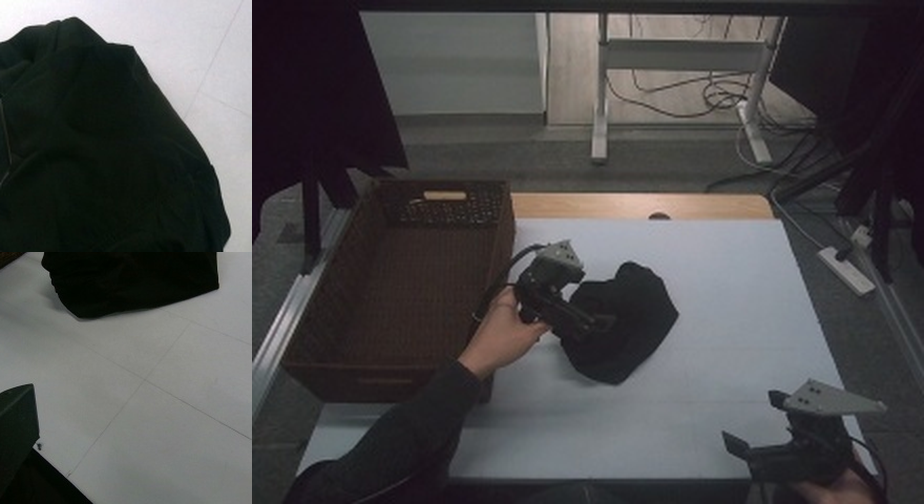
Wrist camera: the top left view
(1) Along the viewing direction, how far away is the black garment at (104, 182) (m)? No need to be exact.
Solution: 0.16 m
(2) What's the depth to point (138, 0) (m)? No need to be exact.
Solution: 0.34 m
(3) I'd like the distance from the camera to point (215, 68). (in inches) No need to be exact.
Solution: 12 in
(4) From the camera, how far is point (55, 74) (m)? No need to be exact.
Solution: 0.19 m
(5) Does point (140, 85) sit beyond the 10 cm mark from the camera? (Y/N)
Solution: Y
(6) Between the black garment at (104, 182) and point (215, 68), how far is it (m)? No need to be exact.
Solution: 0.19 m
